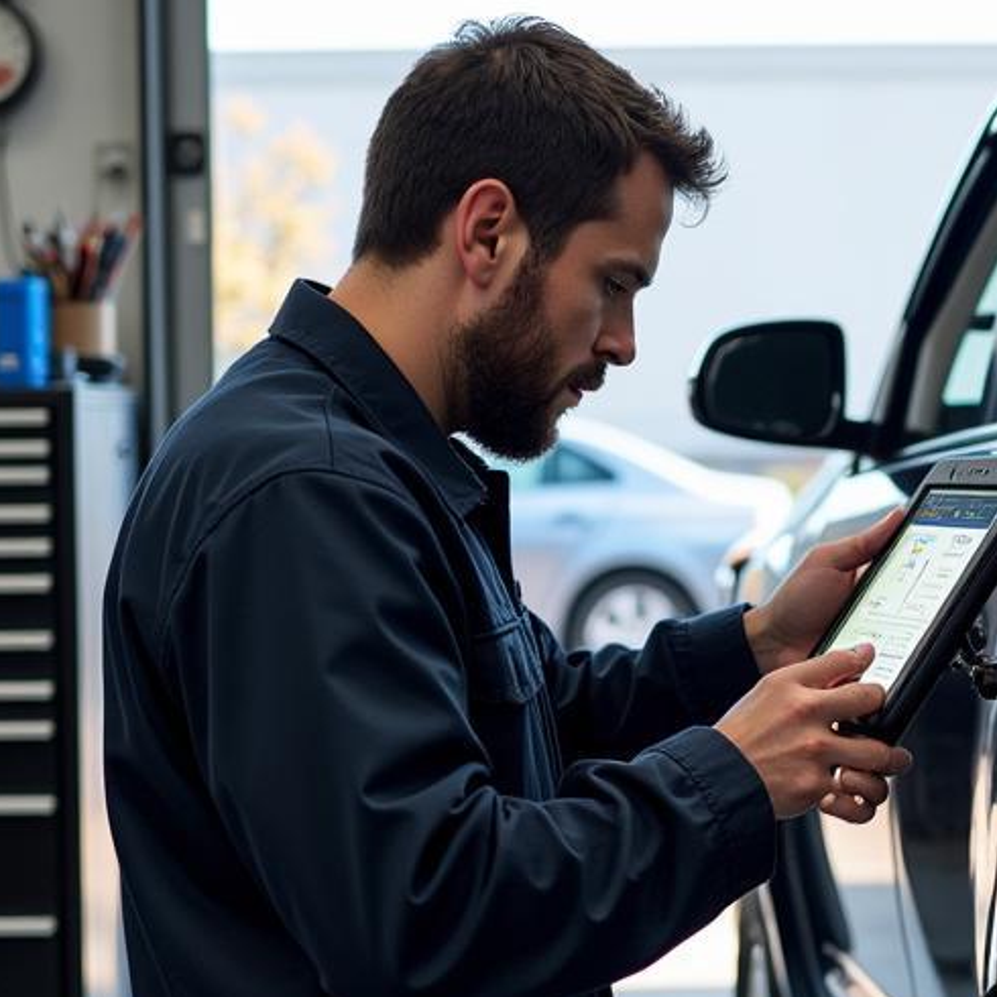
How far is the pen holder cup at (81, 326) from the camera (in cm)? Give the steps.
Endpoints: (52, 330), (117, 331)
Physical size ≈ 12.3 cm
Size in the image = √((117 - 52)² + (331 - 330)²) = 65 px
Focal length ≈ 2430 px
Depth = focal length · physical size / size in the image = 2430 · 12.3 / 65 = 459.8 cm
